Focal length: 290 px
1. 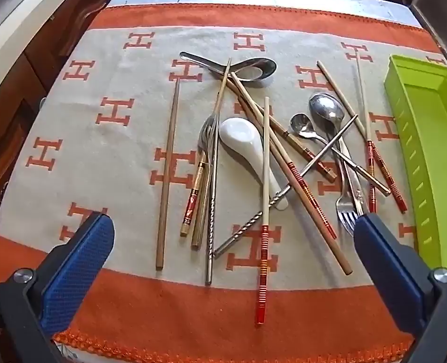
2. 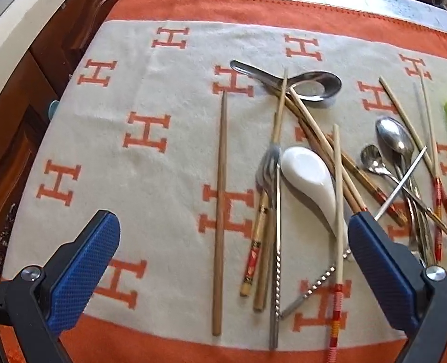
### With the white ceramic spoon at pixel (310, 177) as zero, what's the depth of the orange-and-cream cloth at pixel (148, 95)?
The orange-and-cream cloth at pixel (148, 95) sits 5.8 centimeters further back.

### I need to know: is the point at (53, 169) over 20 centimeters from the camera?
yes

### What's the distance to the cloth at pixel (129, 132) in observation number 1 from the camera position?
32.6 centimeters, roughly.

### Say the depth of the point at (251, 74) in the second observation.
Close to 30.6 centimeters.

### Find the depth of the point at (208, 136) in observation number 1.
The point at (208, 136) in observation number 1 sits about 31.2 centimeters away.

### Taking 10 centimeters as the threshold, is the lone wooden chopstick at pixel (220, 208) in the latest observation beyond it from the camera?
yes

